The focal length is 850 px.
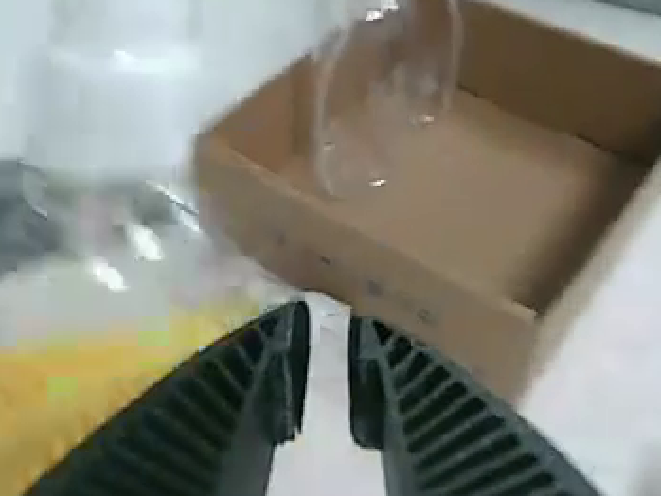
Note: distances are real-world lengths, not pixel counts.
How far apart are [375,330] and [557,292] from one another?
0.21 m

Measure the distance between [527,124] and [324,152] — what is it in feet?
0.32

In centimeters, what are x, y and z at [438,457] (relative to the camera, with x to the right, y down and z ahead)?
(1.3, 2.4, 10.0)

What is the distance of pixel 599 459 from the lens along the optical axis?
0.957 feet

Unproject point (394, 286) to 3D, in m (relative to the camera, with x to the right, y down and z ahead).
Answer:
(0.022, 0.014, 0.298)

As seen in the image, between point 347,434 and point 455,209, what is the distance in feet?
0.37

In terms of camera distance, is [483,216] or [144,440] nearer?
[144,440]

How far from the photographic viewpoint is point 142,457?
99 mm

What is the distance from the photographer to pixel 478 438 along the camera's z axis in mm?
104

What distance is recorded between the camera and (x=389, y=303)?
306 millimetres

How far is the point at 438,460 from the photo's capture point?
0.329 feet

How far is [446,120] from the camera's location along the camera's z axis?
400mm

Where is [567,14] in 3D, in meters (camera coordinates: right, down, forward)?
(0.131, -0.129, 0.461)

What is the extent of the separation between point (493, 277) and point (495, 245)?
0.056ft

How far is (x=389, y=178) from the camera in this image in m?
0.38

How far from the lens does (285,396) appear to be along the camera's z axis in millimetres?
126

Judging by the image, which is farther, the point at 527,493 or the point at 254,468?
the point at 254,468

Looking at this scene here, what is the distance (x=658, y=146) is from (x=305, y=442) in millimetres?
200

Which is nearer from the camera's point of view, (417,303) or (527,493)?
(527,493)

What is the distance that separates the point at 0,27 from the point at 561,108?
1.007ft

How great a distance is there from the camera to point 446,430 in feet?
0.35

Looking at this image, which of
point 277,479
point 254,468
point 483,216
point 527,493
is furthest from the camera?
point 483,216

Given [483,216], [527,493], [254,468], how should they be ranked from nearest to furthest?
[527,493] < [254,468] < [483,216]
